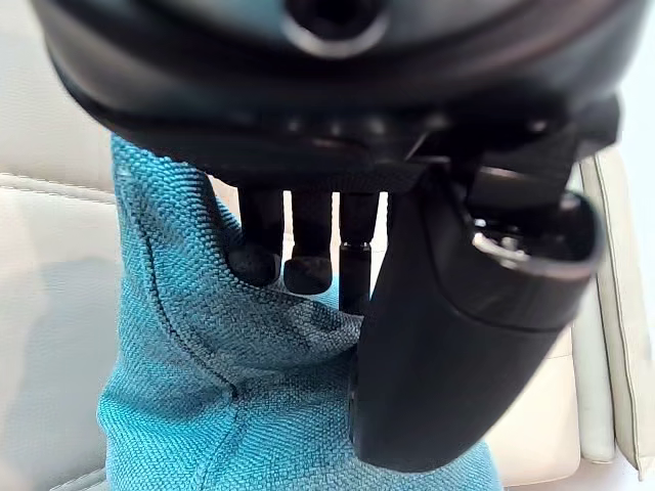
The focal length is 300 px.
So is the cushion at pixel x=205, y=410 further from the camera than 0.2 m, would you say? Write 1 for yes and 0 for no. 0
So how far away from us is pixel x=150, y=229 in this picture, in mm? 70 mm
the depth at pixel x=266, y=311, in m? 0.081 m
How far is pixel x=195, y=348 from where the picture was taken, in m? 0.081 m
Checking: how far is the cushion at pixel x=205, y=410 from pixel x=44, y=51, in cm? 27.3 cm
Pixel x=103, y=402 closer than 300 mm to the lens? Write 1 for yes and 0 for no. 1
